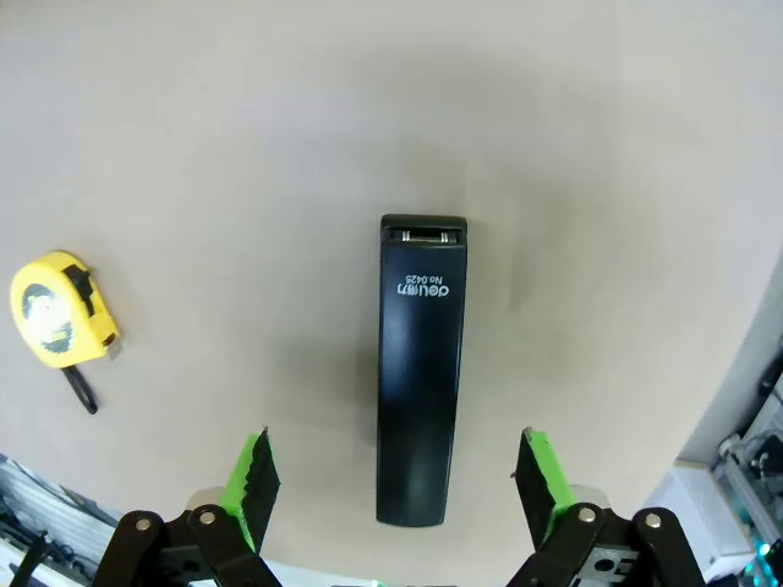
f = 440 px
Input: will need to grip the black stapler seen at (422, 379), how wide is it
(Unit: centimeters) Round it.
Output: 3
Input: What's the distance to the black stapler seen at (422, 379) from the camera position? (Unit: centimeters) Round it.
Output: 15
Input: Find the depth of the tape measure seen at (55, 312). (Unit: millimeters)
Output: 171
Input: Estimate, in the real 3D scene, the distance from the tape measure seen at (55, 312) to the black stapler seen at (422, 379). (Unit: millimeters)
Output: 176
